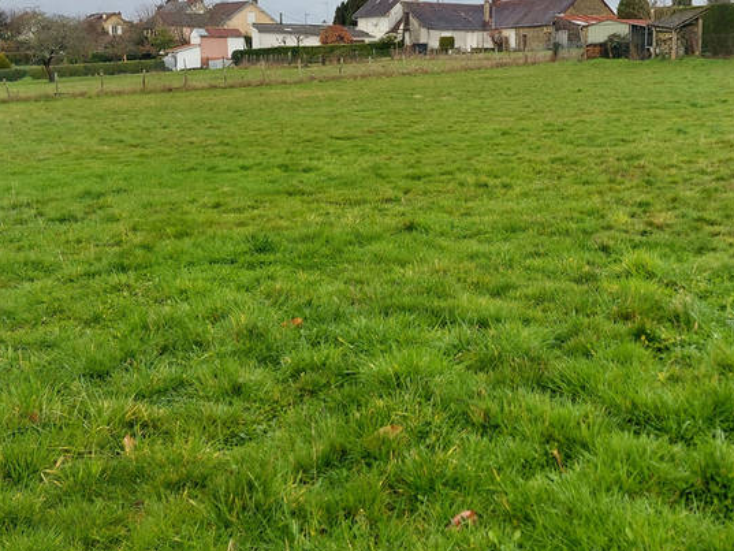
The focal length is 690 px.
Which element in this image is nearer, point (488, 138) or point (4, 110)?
point (488, 138)

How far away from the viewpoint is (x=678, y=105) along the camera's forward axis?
14182 mm

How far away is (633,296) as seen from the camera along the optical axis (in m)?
4.10

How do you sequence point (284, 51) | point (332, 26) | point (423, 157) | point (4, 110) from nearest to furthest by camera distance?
1. point (423, 157)
2. point (4, 110)
3. point (284, 51)
4. point (332, 26)

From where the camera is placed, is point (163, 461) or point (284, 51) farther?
point (284, 51)

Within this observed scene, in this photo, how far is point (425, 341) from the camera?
12.8ft

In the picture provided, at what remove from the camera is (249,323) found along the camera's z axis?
14.4 ft

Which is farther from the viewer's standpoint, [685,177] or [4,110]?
[4,110]

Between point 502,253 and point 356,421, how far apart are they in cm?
259

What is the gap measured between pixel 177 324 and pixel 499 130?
30.5 ft

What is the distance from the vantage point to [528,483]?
8.29ft

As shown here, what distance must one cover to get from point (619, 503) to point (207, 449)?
1668 mm

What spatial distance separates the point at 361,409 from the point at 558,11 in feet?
215

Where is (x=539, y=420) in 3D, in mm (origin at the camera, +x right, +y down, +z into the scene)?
(741, 610, 2943)

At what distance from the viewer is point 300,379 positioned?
3.64 meters

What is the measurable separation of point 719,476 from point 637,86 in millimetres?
19709

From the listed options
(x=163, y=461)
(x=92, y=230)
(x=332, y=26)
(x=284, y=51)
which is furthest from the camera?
(x=332, y=26)

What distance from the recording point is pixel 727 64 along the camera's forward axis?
2583cm

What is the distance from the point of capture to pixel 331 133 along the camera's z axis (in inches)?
552

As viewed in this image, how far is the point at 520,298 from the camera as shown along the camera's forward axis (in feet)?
14.4

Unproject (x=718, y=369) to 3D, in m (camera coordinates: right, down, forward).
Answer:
(1.68, 0.45, 3.16)

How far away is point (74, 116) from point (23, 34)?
170 ft

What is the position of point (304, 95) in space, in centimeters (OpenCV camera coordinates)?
(-224, -673, 2572)
